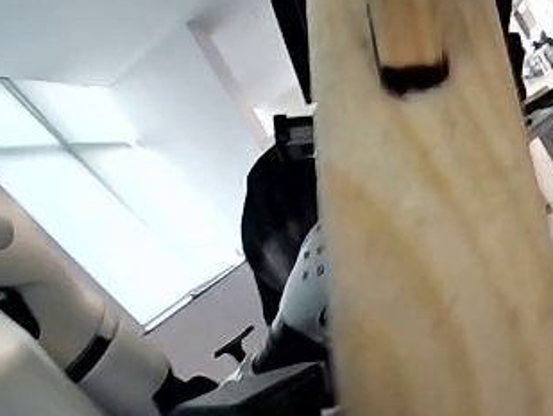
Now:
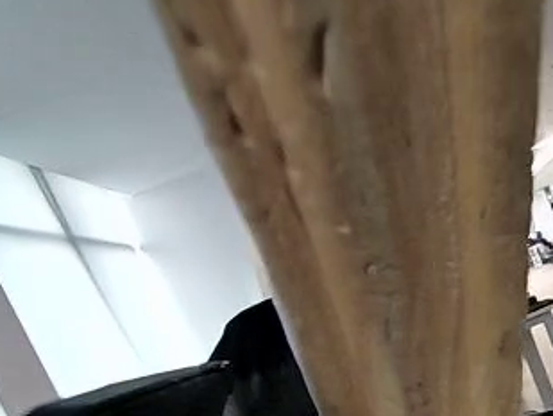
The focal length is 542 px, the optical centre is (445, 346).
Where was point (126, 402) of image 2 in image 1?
on the gripper
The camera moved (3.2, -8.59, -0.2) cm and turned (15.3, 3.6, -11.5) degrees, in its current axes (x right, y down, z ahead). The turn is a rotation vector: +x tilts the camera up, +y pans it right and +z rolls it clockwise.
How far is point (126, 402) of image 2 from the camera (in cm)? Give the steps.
Match in image 1: it moves with the camera, so can't triangulate
Estimated depth: about 7.1 cm
